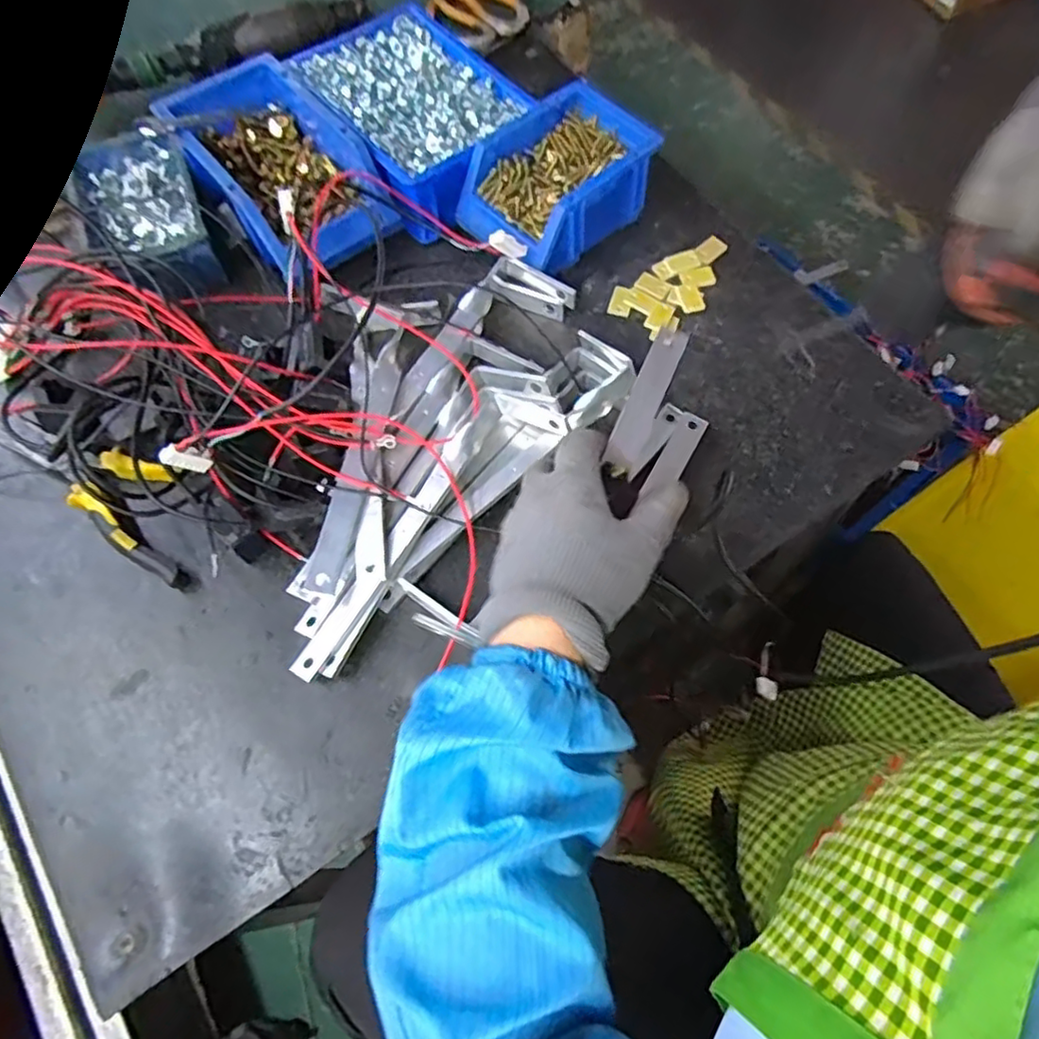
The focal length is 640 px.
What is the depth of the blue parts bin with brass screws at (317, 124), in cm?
54.6
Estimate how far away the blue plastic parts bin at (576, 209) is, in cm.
55.0
